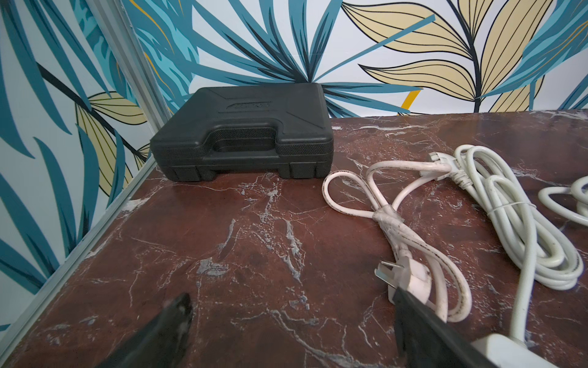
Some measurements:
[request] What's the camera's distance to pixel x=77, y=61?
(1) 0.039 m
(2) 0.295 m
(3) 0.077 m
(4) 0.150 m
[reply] 2
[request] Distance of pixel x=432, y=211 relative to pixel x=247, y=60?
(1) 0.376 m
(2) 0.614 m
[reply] 1
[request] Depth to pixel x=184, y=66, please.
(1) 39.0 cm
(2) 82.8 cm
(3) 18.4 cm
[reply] 1
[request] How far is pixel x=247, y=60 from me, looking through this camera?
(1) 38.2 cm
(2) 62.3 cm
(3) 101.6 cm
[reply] 1
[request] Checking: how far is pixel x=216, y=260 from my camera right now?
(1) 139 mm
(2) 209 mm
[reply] 2
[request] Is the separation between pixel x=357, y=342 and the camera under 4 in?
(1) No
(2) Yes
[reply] 1
